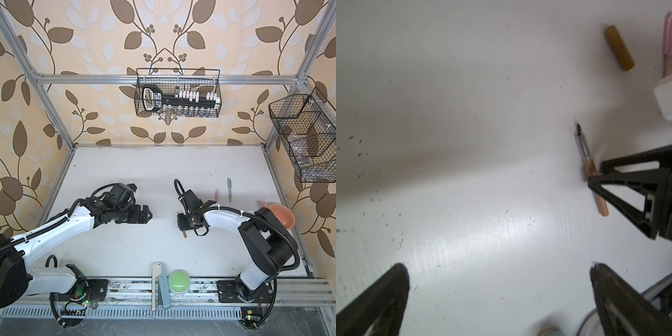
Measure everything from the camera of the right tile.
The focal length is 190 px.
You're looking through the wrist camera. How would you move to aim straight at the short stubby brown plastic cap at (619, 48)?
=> Shift 15.3cm right and 10.8cm up.
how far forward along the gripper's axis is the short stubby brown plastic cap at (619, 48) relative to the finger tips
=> 21.1cm or so.
